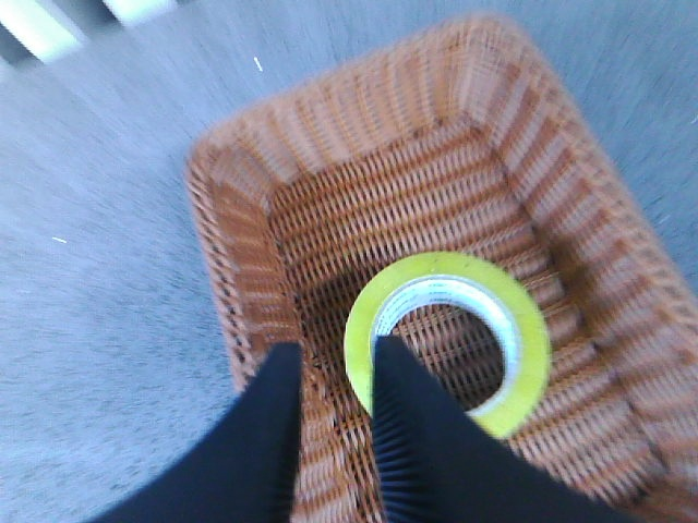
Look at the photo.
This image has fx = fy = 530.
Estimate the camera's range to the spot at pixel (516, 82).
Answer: 0.336 m
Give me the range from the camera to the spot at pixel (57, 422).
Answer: 0.383 m
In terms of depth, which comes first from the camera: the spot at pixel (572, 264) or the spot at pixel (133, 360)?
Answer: the spot at pixel (572, 264)
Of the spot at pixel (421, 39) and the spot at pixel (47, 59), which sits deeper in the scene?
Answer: the spot at pixel (47, 59)
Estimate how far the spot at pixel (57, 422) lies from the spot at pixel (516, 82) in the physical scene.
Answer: 0.390 m
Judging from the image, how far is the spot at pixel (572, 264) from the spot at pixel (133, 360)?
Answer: 0.306 m
